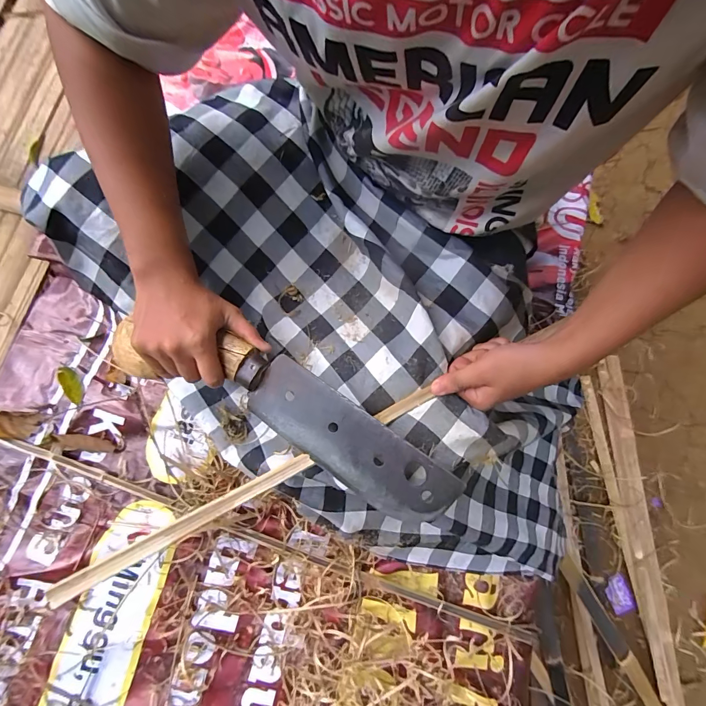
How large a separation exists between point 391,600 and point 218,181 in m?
0.569

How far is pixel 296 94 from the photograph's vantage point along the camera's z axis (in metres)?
0.454

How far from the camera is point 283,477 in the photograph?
0.357 meters

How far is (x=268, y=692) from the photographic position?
1.605 feet

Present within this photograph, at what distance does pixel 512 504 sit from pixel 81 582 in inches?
18.79

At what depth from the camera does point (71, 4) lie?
0.886ft

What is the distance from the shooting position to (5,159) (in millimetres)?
624

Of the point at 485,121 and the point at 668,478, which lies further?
the point at 668,478

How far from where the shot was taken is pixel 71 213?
0.379 meters

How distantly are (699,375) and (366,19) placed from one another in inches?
55.97

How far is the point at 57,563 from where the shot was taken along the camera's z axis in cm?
50.1

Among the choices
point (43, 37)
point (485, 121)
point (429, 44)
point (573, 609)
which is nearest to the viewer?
point (429, 44)

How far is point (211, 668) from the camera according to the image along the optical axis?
49.0 centimetres

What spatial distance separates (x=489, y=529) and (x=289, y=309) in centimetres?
35.8

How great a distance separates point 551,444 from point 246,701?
1.789 ft

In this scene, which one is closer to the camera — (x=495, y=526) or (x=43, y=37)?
(x=495, y=526)

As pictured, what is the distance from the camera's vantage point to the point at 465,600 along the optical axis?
0.522 metres

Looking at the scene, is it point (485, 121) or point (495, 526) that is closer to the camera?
point (485, 121)

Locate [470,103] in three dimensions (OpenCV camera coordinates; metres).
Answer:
(0.075, -0.161, 0.240)

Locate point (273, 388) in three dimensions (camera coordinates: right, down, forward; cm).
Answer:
(-7.9, 3.5, 37.0)

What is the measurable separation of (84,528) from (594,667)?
1.095 metres

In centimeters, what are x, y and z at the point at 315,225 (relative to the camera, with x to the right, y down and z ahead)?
(-4.6, -15.6, 45.5)

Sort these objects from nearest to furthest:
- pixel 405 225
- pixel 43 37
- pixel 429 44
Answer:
pixel 429 44 → pixel 405 225 → pixel 43 37
